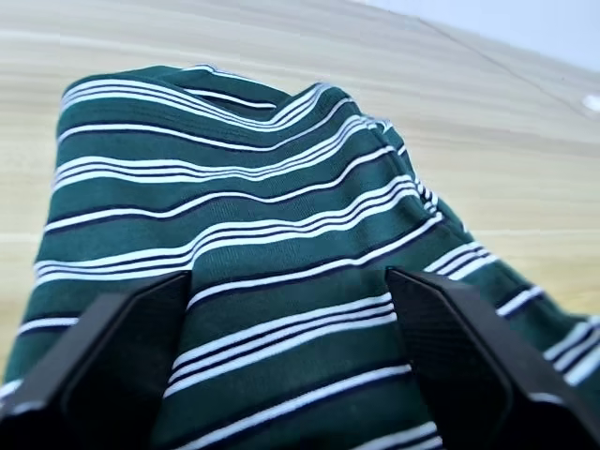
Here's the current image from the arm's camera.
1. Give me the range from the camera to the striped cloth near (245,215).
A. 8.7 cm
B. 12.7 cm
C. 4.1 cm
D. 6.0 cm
B. 12.7 cm
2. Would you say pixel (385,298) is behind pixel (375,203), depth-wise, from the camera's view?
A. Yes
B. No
B. No
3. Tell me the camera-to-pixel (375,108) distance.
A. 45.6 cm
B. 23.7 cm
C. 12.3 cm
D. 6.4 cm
B. 23.7 cm
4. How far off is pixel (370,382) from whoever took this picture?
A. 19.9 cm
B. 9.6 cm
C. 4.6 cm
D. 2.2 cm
B. 9.6 cm
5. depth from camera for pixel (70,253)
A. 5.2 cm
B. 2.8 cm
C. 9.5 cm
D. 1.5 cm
C. 9.5 cm
